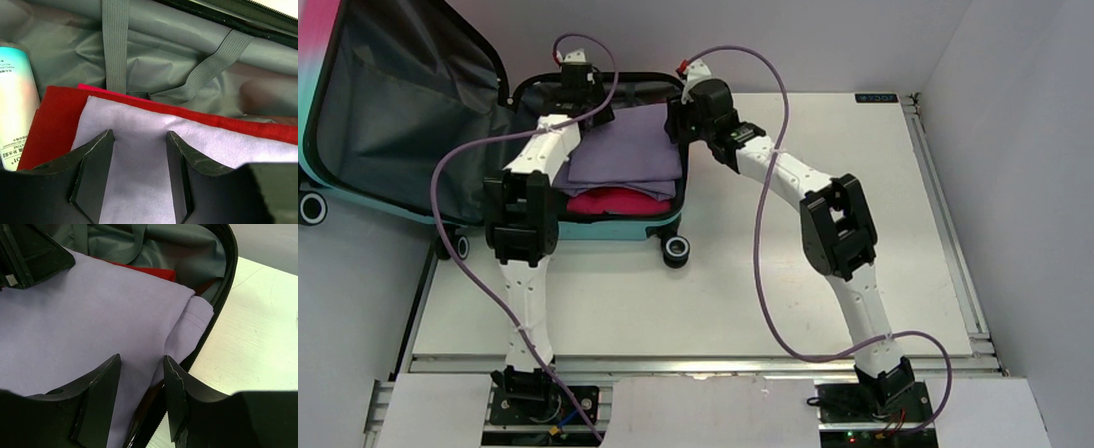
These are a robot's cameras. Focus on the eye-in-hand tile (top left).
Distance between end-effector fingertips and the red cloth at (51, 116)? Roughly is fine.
3 in.
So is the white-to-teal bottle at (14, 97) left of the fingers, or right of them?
Left.
